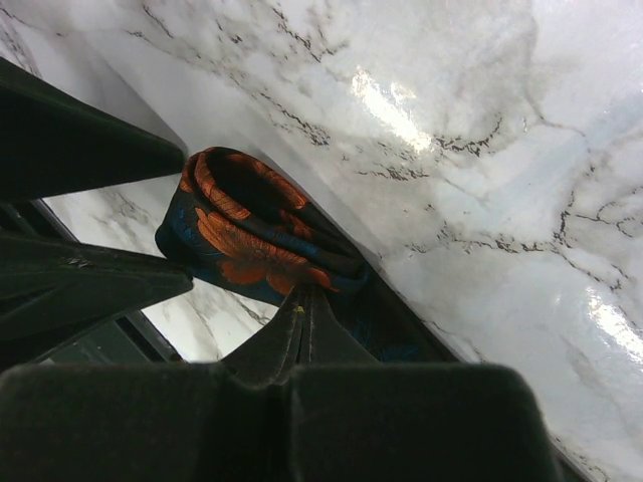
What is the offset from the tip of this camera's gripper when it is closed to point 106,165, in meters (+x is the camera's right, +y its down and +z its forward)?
(-0.081, -0.051, 0.008)

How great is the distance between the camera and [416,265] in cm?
14.0

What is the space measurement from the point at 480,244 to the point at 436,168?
2.8 cm

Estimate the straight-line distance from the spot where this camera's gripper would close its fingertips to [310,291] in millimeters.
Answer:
13

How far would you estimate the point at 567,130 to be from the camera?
0.10 meters

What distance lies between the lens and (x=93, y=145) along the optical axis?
14.9cm

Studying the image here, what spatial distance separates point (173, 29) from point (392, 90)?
0.09 metres

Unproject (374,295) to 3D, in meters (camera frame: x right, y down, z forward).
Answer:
(0.018, 0.019, 0.145)

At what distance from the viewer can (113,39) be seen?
16.6 cm

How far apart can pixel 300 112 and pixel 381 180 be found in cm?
3.7

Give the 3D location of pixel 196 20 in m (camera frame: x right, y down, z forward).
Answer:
(-0.047, -0.081, 0.143)

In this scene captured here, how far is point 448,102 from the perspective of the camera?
0.11m

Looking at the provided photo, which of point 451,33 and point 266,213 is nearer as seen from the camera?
point 451,33

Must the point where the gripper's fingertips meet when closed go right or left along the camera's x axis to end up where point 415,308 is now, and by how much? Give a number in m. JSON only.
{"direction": "right", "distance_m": 0.040}

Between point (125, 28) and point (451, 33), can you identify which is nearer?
point (451, 33)

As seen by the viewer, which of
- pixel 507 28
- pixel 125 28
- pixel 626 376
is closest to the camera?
pixel 507 28

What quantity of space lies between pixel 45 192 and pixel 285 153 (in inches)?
3.97

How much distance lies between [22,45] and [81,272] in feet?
0.53

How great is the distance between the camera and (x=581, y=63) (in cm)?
9.6

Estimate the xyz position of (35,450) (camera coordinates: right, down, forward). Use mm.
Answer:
(-22, 16, 30)

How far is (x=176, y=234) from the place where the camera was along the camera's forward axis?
0.14 metres

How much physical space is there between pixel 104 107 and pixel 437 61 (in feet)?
0.51

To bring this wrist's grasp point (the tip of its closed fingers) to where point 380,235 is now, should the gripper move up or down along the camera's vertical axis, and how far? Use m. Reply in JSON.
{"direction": "up", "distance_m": 0.022}

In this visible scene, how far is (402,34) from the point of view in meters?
0.11

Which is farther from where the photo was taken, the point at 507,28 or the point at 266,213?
the point at 266,213

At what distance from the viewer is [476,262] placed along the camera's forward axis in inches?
5.07

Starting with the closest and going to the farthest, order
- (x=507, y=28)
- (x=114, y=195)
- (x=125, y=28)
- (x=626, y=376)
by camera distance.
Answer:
(x=507, y=28), (x=626, y=376), (x=125, y=28), (x=114, y=195)
